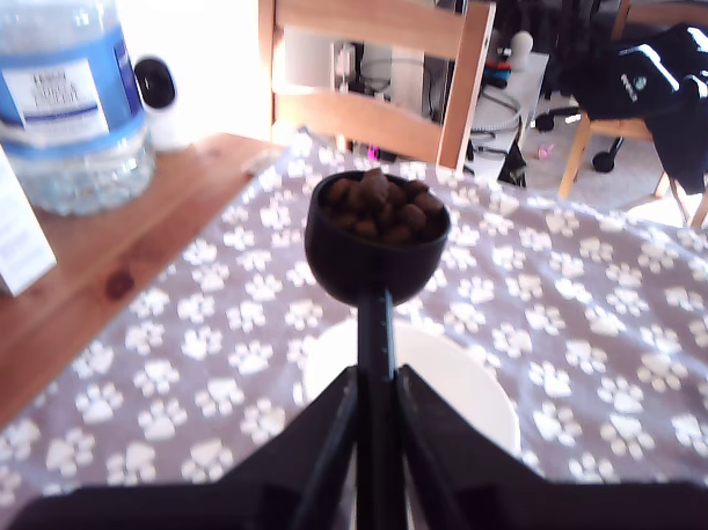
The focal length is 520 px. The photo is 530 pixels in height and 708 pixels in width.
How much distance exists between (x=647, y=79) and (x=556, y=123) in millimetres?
1061

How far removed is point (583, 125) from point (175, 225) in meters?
1.267

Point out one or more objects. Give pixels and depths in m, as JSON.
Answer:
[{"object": "empty food bowl", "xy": [461, 383], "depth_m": 0.352}, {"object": "spoon", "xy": [377, 249], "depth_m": 0.148}]

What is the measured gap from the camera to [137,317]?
458 mm

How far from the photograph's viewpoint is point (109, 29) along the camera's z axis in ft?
1.663

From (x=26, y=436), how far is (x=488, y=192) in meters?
0.491

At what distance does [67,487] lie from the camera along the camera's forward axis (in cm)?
34.3

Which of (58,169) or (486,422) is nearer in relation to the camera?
(486,422)

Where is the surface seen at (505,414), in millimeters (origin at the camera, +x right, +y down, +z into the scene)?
(93, 92, 321)

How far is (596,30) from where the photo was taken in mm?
2485

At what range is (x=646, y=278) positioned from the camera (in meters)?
0.492

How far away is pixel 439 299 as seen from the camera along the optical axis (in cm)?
47.3

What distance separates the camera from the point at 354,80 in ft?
4.462

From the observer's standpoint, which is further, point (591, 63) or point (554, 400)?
point (591, 63)

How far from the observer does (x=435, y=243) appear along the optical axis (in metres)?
0.154

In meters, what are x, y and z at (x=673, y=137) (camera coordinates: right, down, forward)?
(0.819, -0.328, 1.342)

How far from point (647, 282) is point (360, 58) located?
1109mm

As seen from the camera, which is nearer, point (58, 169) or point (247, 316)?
point (247, 316)
